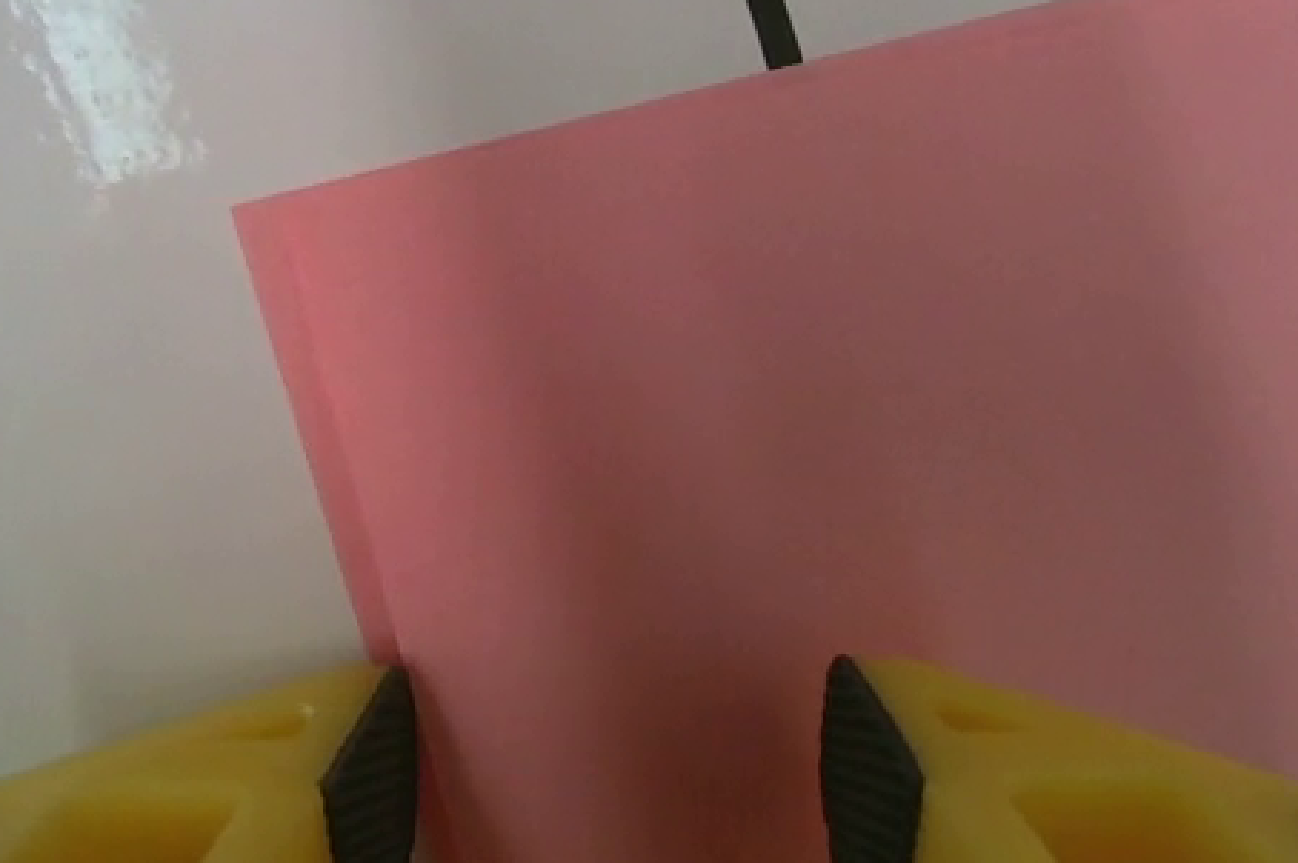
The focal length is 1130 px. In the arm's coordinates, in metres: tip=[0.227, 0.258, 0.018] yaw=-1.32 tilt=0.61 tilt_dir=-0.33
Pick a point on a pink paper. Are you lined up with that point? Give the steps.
Pink paper: at (1050, 350)
Spot straight below the gripper: (588, 695)
Offset right in the image ~ 0.052 m
Offset up in the image ~ 0.030 m
Image right, in the arm's axes = (cos(yaw), sin(yaw)) = (cos(-1.32), sin(-1.32)) = (0.248, -0.969)
Image up, in the arm's axes = (-sin(yaw), cos(yaw)) = (0.969, 0.248)
Move = offset right * image right + offset up * image up = 0.052 * (0.248, -0.969) + 0.030 * (0.969, 0.248) = (0.042, -0.043) m
Target = tip + move = (0.227, 0.258) + (0.042, -0.043) = (0.269, 0.215) m
Distance to move = sqrt(0.042**2 + (-0.043)**2) = 0.060 m
Lined up (within 0.02 m)? 0.060 >= 0.02, so no
